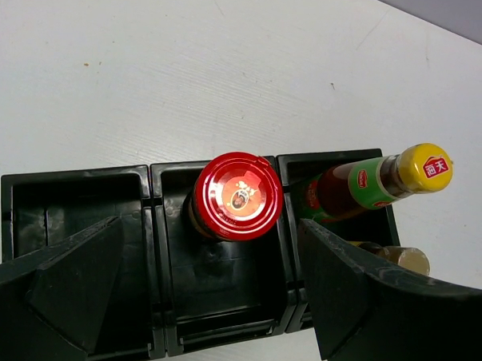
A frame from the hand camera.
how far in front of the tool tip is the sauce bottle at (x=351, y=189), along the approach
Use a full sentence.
The forward distance from the fingertips along the tool axis to the sauce bottle at (x=351, y=189) is 8.1 cm.
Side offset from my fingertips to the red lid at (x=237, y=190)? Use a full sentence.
The off-center distance of the red lid at (x=237, y=190) from the gripper centerline is 1.8 cm right.
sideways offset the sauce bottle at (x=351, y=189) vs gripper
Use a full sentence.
For the fingers to line up with the sauce bottle at (x=351, y=189), the hand should shift 11.2 cm right.
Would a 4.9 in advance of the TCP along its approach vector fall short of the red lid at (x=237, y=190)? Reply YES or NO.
NO
